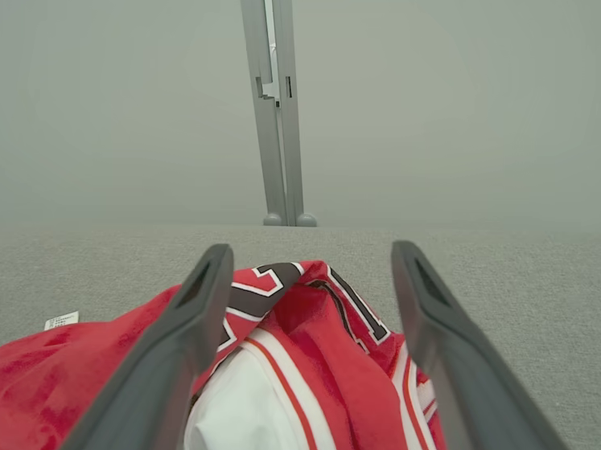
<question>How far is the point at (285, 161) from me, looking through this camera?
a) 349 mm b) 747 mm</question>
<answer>b</answer>
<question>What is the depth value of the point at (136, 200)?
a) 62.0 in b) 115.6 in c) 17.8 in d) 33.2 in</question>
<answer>d</answer>
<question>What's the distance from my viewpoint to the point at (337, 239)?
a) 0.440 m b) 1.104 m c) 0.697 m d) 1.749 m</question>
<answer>a</answer>
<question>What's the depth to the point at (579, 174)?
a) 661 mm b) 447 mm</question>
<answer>a</answer>
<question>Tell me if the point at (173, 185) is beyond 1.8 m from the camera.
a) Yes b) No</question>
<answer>b</answer>
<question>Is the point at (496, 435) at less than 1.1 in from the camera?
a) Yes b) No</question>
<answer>b</answer>
